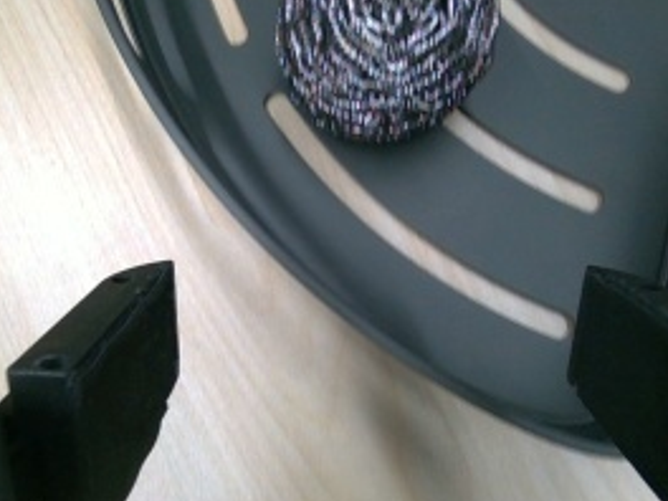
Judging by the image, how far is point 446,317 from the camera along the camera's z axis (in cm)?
16.9

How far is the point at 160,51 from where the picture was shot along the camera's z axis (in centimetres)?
17.7

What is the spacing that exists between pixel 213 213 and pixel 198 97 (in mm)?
38

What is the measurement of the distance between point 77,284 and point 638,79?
191 mm

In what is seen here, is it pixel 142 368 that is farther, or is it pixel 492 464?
pixel 492 464

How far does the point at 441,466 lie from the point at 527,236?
75mm

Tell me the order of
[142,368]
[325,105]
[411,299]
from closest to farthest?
[142,368] → [325,105] → [411,299]

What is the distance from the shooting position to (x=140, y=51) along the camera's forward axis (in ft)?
0.558

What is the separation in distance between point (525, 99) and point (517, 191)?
1.19 inches

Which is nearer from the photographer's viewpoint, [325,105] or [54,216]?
[325,105]

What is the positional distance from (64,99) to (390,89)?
0.111 meters

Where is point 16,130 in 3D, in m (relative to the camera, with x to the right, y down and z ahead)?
(-0.106, -0.040, 0.179)

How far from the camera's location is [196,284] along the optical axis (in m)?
0.172

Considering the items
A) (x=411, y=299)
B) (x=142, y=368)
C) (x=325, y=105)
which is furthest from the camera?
(x=411, y=299)

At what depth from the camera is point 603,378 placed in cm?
9.0

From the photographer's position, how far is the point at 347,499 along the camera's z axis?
0.163m

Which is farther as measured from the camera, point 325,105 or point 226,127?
point 226,127

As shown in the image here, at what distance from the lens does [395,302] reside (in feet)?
0.557

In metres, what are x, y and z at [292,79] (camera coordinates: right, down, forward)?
(-0.012, -0.048, 0.153)

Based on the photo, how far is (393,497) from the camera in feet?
0.535

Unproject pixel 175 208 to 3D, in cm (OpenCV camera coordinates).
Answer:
(-5.1, -1.3, 17.5)

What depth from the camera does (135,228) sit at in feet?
0.573

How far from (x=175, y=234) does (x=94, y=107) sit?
51mm
